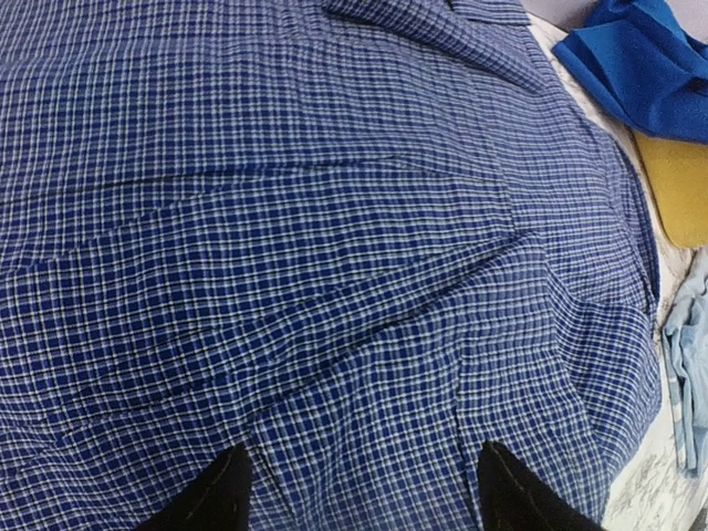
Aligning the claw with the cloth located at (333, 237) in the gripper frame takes 13 millimeters to the left and 33 millimeters up.
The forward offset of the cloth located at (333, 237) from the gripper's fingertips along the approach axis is 94 millimeters.
